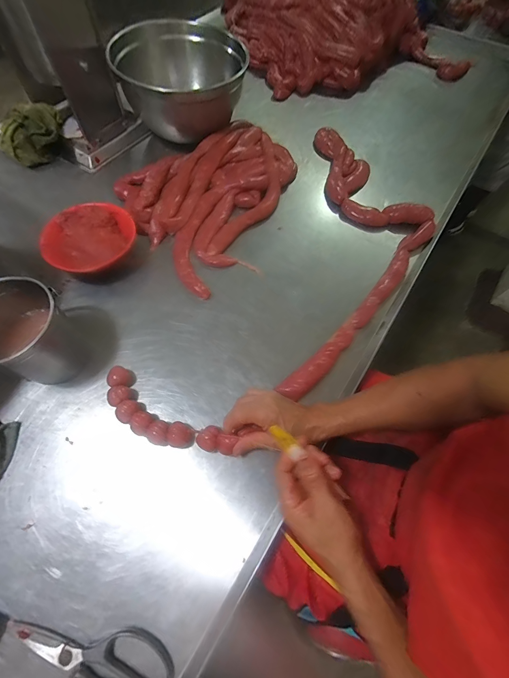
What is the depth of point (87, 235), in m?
0.56
